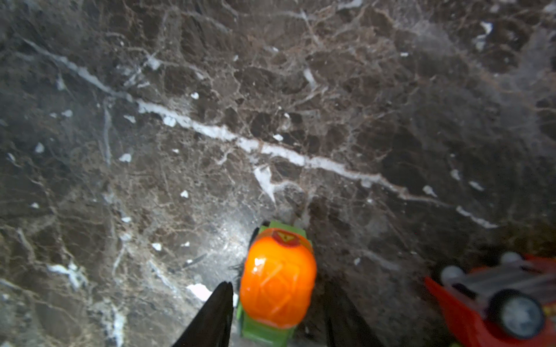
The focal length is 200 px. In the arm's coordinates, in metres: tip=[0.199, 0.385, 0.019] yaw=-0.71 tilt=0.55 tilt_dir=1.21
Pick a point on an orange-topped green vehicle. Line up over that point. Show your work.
Orange-topped green vehicle: pixel (278, 282)
Where the gripper would land: (276, 289)
Gap right in the picture ≈ 0.008 m
Gap up in the picture ≈ 0.017 m
Picture right, in the arm's axes = (cos(yaw), sin(yaw)) = (cos(-0.71), sin(-0.71)) = (0.758, -0.652)
Picture up, in the arm's axes = (-sin(yaw), cos(yaw)) = (0.652, 0.758)
Move = gap right * picture right + gap up * picture up = 0.008 * (0.758, -0.652) + 0.017 * (0.652, 0.758) = (0.017, 0.008) m
Target = tip + move = (0.199, 0.385) + (0.017, 0.008) = (0.216, 0.393) m
Length of the move = sqrt(0.017^2 + 0.008^2) = 0.019 m
Lined up before moving (within 0.02 m)? 0.019 < 0.02, so yes
